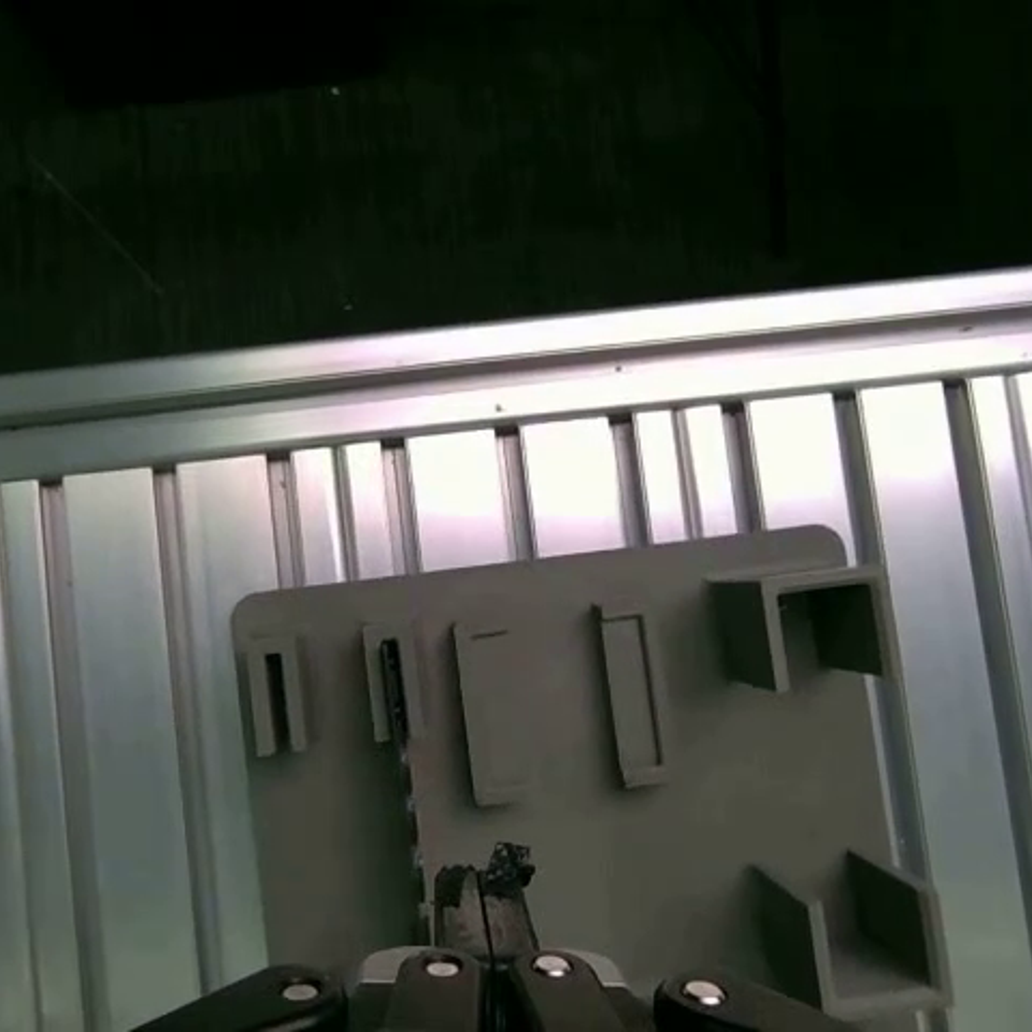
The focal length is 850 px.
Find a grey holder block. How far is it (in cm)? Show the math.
Location: (826, 628)
Edge pixels: (718, 637), (891, 616)
Apparent size = sqrt((891 - 718)^2 + (637 - 616)^2) = 174 px
Physical size ≈ 5.2 cm
Distance from the camera = focal length * physical size / apparent size = 850 * 5.2 / 174 = 25.4 cm
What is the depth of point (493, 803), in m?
0.268
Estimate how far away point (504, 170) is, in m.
1.085
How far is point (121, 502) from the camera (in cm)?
29.0
